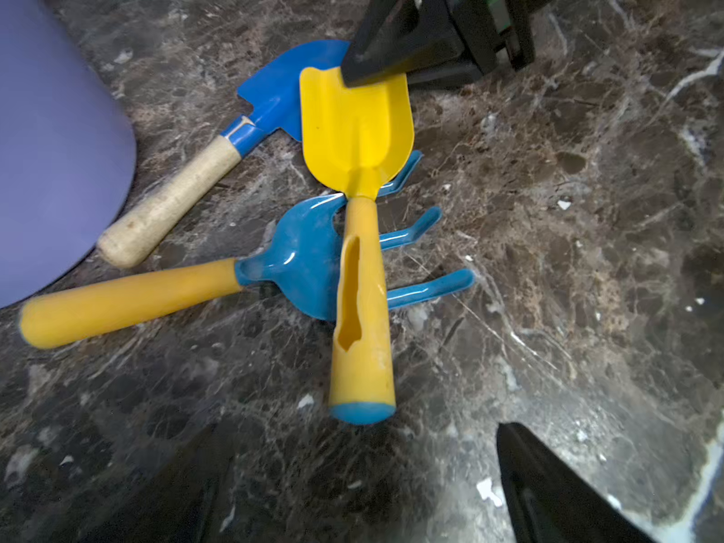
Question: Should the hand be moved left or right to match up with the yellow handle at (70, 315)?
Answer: left

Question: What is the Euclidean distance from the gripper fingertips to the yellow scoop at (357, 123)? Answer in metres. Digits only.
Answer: 0.165

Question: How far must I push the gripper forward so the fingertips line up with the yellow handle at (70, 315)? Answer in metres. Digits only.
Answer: 0.056

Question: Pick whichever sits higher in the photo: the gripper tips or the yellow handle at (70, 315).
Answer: the yellow handle at (70, 315)

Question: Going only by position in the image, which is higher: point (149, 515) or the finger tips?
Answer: the finger tips

